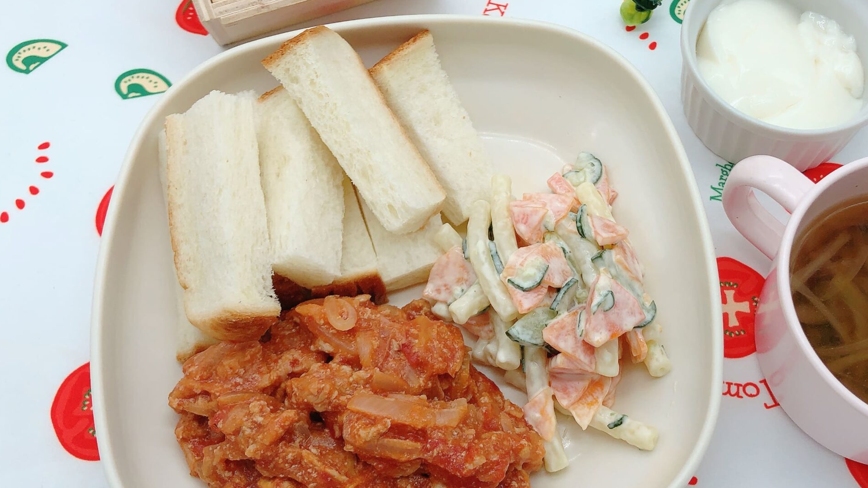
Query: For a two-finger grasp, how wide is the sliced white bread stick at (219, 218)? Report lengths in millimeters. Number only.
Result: 33
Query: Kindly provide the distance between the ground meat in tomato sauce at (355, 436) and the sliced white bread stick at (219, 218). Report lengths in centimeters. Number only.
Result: 9.1
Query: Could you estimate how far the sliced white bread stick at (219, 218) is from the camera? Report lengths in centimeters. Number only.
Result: 35.3
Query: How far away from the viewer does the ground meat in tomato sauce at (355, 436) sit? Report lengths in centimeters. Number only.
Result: 31.6
